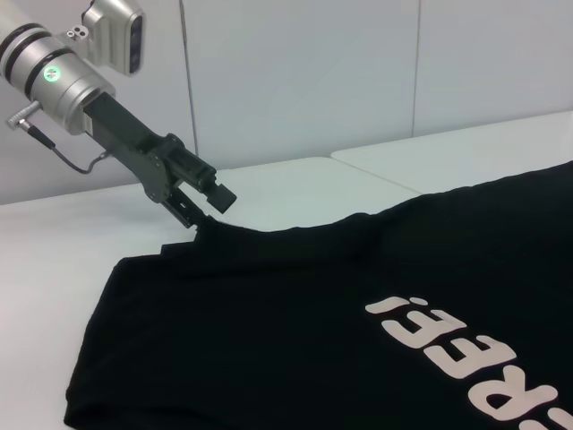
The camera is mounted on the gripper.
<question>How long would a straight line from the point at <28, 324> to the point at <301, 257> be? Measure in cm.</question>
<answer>22.1</answer>
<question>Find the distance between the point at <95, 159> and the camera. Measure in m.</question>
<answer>0.671</answer>
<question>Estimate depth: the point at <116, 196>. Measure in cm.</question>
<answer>69.8</answer>
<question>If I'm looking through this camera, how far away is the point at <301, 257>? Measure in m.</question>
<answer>0.479</answer>
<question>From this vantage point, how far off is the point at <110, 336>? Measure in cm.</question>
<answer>37.6</answer>
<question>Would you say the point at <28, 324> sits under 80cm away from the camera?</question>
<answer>Yep</answer>
